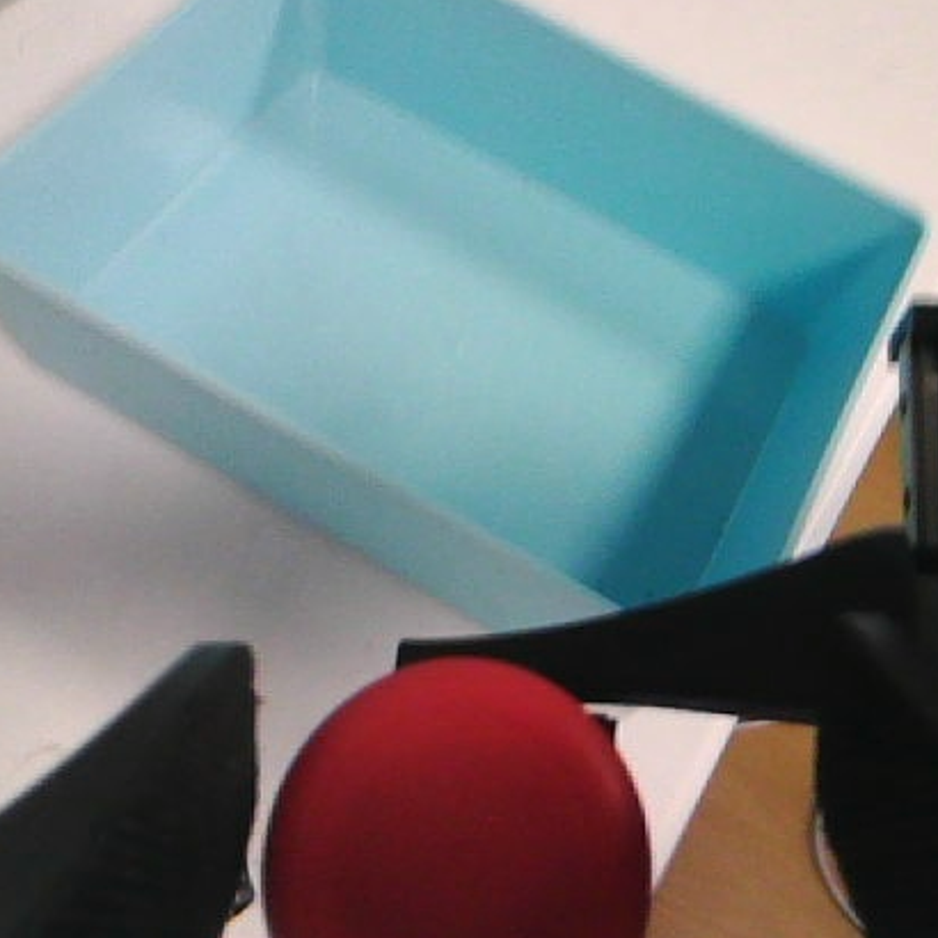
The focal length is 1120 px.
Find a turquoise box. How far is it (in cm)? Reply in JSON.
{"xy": [460, 287], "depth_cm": 52.2}
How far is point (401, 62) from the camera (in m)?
0.548
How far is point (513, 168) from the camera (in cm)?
55.7
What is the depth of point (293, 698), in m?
0.427
